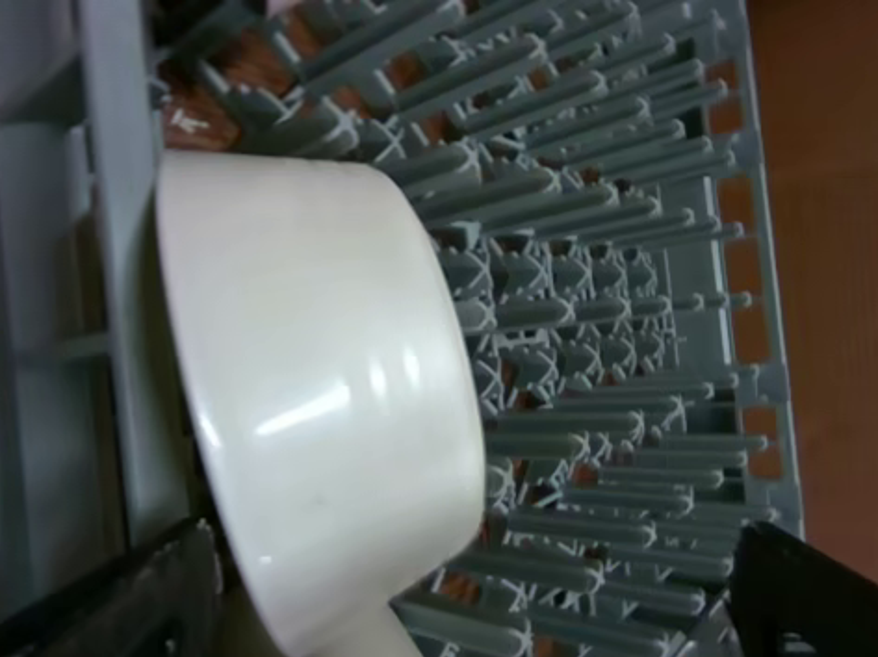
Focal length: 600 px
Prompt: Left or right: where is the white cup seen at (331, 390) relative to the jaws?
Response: Left, no doubt.

